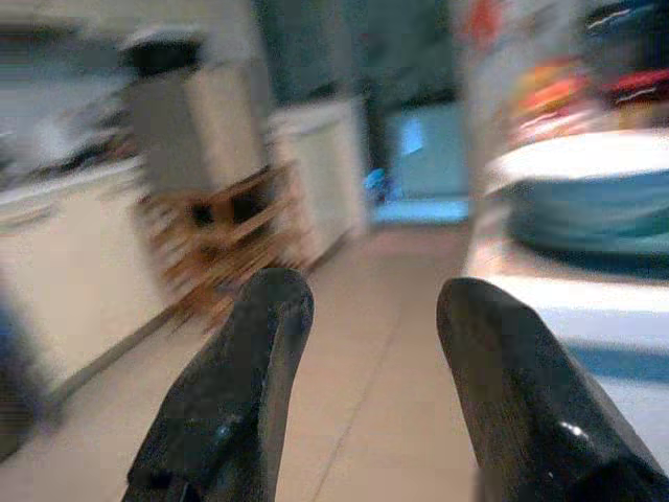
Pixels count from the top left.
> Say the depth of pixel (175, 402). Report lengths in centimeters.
about 6.1 centimeters
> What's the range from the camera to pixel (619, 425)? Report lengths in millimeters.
about 60 millimeters
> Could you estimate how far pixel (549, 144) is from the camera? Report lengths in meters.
about 0.439 meters
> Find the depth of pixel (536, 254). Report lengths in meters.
about 0.313 meters
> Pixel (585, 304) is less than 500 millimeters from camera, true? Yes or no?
yes
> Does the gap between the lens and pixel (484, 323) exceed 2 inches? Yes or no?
yes
